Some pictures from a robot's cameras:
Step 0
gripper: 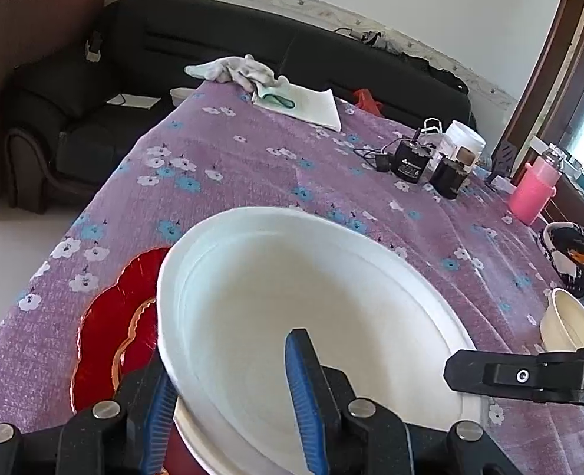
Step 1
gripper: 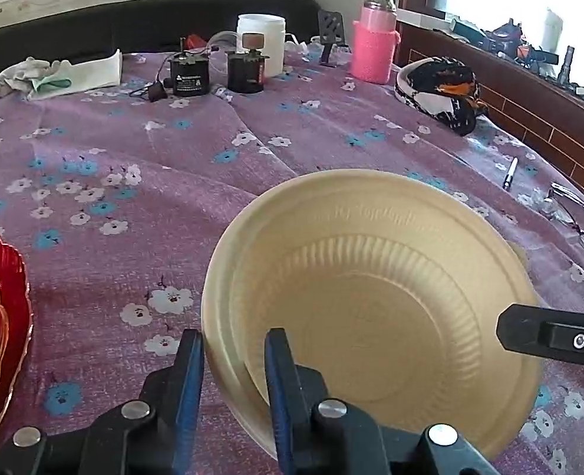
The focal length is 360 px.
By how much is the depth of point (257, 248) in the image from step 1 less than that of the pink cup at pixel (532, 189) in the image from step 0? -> 20.2 in.
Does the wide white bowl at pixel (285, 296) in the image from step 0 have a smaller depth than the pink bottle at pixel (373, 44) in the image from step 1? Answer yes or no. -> Yes.
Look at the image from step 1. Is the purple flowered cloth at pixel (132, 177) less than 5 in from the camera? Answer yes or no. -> No.
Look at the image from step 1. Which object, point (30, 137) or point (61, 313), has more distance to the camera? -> Point (30, 137).
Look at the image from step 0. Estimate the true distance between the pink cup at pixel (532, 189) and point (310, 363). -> 31.0 in.
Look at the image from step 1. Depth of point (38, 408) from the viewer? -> 5.3 in.
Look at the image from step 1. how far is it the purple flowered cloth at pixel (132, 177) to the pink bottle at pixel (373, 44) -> 20.3 in.
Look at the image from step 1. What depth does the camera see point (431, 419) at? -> 5.7 in.
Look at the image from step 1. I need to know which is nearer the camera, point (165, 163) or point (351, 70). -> Point (165, 163).
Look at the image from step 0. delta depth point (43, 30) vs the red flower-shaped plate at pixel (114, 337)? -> 31.7 in.
